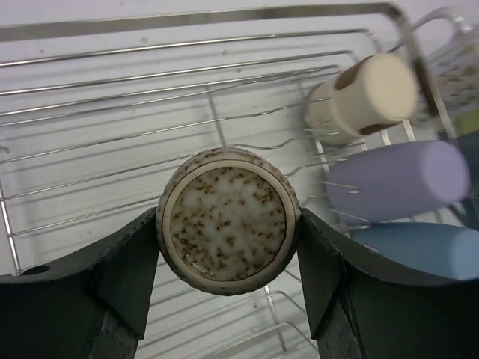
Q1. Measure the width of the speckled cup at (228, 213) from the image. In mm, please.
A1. 62 mm or so.

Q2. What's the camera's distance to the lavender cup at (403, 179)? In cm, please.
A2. That's 23.6 cm.

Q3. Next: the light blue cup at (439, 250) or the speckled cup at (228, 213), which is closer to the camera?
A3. Should be the speckled cup.

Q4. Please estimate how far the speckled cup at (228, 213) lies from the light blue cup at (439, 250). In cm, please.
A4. Estimated: 19.4 cm.

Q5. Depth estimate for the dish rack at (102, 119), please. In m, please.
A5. About 0.287 m from the camera.

